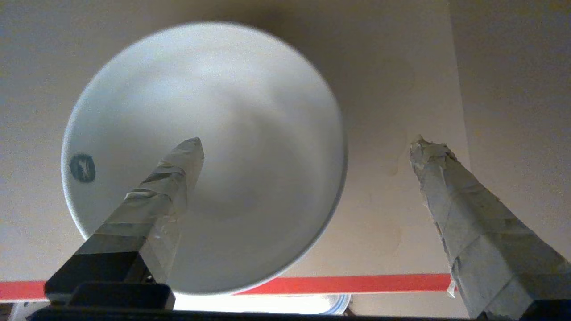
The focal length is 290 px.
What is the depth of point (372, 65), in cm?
20.2
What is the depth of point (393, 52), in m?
0.206
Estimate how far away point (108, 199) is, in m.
0.123
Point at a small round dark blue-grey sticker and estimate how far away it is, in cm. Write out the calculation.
Position in the image: (82, 165)
Edges: (80, 154), (84, 182)
Apparent size = √((84 − 80)² + (182 − 154)²) = 28 px
Real size ≈ 1.2 cm
Distance = focal length × real size ÷ apparent size = 290 × 1.2 ÷ 28 = 12.4 cm
